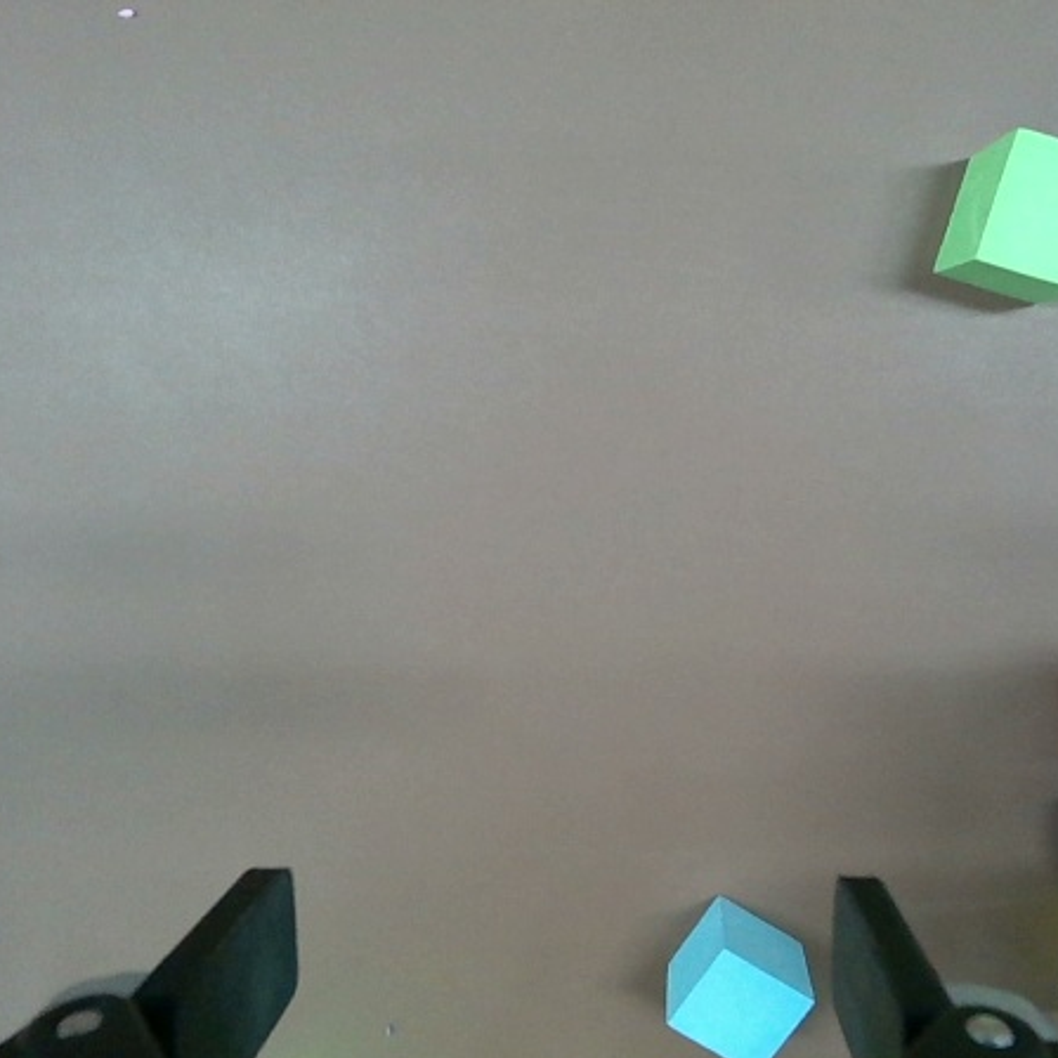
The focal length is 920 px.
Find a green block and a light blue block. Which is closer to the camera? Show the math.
Green block: pixel (1045, 199), depth ≈ 42.5 cm
Light blue block: pixel (740, 978), depth ≈ 50.7 cm
Depths: 42.5 < 50.7
Answer: green block
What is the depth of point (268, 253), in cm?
50.0
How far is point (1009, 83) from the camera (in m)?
0.467
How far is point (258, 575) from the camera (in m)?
0.537
